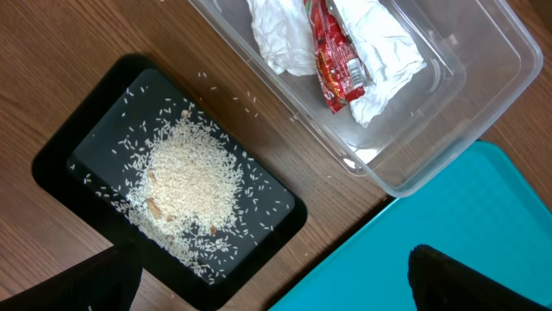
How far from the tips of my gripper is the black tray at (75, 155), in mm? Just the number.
349
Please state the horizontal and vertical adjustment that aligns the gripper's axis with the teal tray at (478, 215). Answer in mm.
278 right; 170 down
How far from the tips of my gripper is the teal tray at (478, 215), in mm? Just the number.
404
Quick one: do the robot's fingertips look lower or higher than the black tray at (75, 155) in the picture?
lower
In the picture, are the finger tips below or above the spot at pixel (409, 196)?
below
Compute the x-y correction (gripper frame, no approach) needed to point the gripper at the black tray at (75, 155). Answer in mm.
247 left; 76 down
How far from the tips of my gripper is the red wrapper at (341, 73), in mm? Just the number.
267
